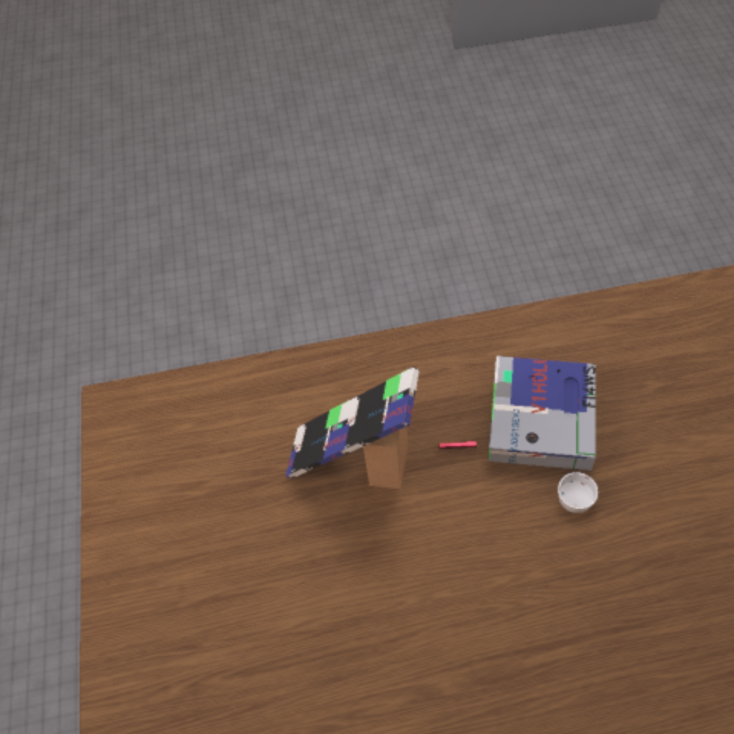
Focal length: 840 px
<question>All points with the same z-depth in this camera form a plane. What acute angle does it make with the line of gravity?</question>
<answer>56°.</answer>
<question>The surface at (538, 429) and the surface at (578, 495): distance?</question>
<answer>80mm.</answer>
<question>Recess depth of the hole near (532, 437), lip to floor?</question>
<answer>14mm.</answer>
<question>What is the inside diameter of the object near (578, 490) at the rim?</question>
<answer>38mm.</answer>
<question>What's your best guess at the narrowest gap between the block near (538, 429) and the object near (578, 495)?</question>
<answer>13mm.</answer>
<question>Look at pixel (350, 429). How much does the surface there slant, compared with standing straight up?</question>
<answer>42°.</answer>
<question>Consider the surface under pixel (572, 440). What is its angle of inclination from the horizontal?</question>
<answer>0°.</answer>
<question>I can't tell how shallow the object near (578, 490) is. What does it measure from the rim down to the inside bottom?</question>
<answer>12mm.</answer>
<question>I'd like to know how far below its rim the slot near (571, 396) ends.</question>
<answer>5mm.</answer>
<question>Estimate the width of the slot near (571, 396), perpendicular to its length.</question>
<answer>16mm.</answer>
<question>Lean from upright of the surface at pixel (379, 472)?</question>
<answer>0°.</answer>
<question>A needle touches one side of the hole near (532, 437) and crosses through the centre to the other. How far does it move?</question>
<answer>13mm.</answer>
